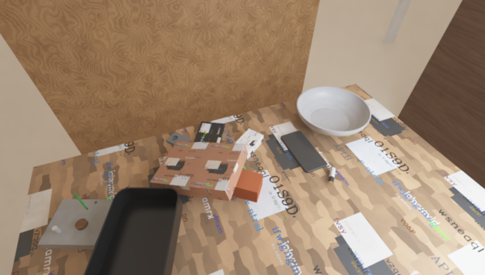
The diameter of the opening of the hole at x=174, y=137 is 2.2 cm.
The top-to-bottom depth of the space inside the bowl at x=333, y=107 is 5.6 cm.
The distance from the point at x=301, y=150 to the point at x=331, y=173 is 11.2 cm.
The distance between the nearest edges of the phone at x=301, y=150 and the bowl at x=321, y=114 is 2.8 cm.
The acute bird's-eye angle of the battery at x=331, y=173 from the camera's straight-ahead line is 20 degrees.
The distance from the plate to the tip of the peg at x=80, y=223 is 0.8 cm.
